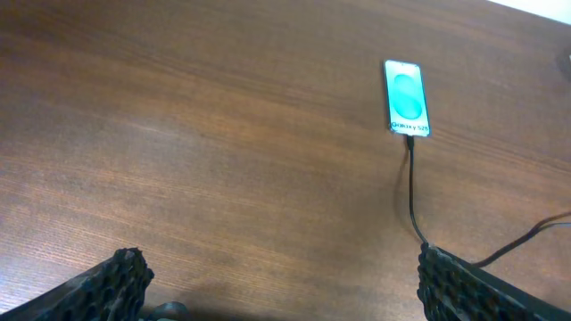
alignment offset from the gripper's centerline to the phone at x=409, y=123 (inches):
7.9 right, 3.2 down
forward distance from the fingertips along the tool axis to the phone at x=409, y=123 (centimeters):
38.4
